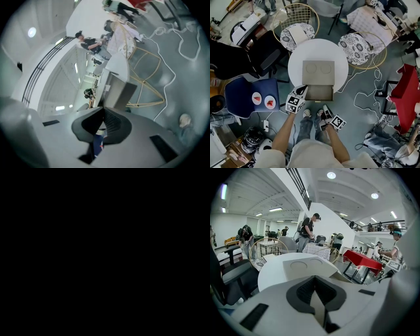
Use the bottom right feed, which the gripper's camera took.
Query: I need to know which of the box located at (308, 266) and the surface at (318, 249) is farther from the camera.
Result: surface at (318, 249)
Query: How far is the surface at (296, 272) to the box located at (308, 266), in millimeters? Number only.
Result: 70
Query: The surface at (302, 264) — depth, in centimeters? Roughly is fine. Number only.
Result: 24
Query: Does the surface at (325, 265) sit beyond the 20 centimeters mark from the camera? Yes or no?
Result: yes
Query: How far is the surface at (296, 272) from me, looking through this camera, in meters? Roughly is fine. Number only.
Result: 0.18
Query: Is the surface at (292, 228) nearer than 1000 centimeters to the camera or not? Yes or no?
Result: yes
